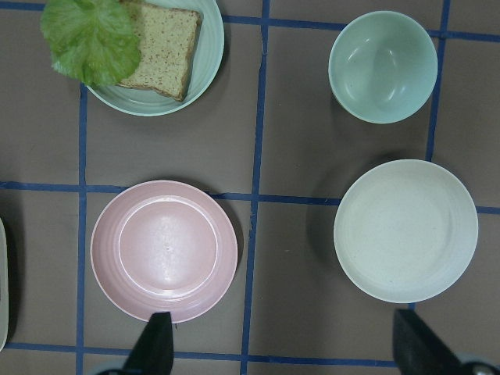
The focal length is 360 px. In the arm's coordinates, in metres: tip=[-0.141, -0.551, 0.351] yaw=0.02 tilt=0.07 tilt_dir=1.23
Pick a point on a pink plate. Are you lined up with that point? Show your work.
Pink plate: pixel (163, 249)
Going straight down, the gripper lands at: (256, 217)
Error right in the image ≈ -0.134 m
Error up in the image ≈ -0.044 m
Image right, in the arm's axes = (cos(yaw), sin(yaw)) = (cos(0.02), sin(0.02)) = (1.000, 0.020)
Image up, in the arm's axes = (-sin(yaw), cos(yaw)) = (-0.020, 1.000)
Move = error right × image right + error up × image up = -0.134 × (1.000, 0.020) + (-0.044) × (-0.020, 1.000) = (-0.133, -0.047) m
New position = tip + move = (-0.141, -0.551) + (-0.133, -0.047) = (-0.274, -0.598) m
Length of the move = √((-0.133)² + (-0.047)²) = 0.141 m
Lined up (within 0.02 m)? 0.141 ≥ 0.02, so no
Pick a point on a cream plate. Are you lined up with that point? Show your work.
Cream plate: pixel (406, 230)
Going straight down, the gripper lands at: (256, 217)
Error right in the image ≈ 0.214 m
Error up in the image ≈ -0.023 m
Image right, in the arm's axes = (cos(yaw), sin(yaw)) = (cos(0.02), sin(0.02)) = (1.000, 0.020)
Image up, in the arm's axes = (-sin(yaw), cos(yaw)) = (-0.020, 1.000)
Move = error right × image right + error up × image up = 0.214 × (1.000, 0.020) + (-0.023) × (-0.020, 1.000) = (0.214, -0.019) m
New position = tip + move = (-0.141, -0.551) + (0.214, -0.019) = (0.073, -0.570) m
Length of the move = √(0.214² + (-0.019)²) = 0.215 m
Lined up (within 0.02 m)? 0.215 ≥ 0.02, so no
